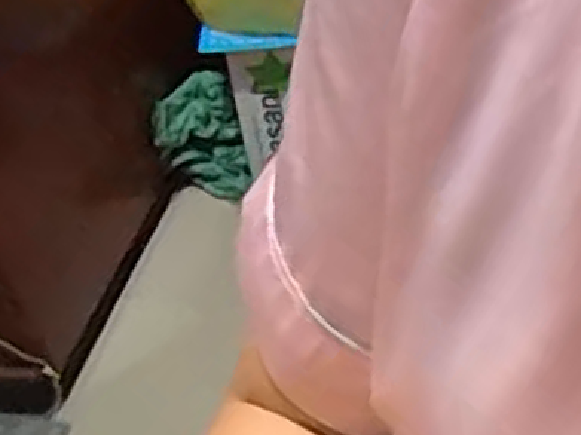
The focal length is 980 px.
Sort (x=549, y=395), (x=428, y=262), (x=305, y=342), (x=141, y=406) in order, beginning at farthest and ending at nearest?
(x=141, y=406), (x=305, y=342), (x=428, y=262), (x=549, y=395)

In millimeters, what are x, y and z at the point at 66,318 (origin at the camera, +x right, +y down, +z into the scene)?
(-432, 195, 1990)

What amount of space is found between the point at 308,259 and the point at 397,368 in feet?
0.16

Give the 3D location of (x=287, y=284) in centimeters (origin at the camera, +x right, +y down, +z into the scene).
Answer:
(0.0, 2.0, 29.3)

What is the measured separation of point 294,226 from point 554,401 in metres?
0.11

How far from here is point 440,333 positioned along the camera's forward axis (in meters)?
0.23

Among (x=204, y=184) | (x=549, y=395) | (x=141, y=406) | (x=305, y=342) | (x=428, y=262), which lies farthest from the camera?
(x=204, y=184)

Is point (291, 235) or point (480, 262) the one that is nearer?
point (480, 262)

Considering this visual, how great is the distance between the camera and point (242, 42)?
1.83 metres

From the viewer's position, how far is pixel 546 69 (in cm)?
21.0

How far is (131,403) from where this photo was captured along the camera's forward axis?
1.79m

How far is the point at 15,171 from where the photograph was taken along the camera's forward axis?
173.8 centimetres

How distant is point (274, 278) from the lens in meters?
0.30

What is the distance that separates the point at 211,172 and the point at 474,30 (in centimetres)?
187.7

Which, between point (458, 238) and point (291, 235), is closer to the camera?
point (458, 238)

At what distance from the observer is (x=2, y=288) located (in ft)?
5.88

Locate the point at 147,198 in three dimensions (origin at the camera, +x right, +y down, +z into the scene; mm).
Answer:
(-294, -42, 2102)

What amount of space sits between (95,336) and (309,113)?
1569mm

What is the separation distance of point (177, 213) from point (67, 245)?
0.23m

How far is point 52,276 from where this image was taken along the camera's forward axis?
6.312 ft

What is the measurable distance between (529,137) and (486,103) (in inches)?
0.54

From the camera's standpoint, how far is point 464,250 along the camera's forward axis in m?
0.23
